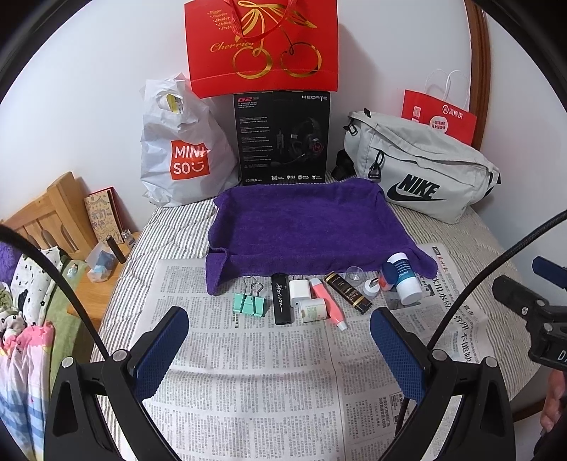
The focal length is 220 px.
The z-distance from the camera to the plush purple towel at [304, 227] is 40.1 centimetres.
From the lens, the red paper bag at [439, 117] is about 38.1 centimetres away.
In this photo, of the black cardboard headset box at [283, 138] and pixel [198, 362], the one closer to the camera is pixel [198, 362].
From where the picture was taken, the long black box at [282, 300] is about 28.5 centimetres away.
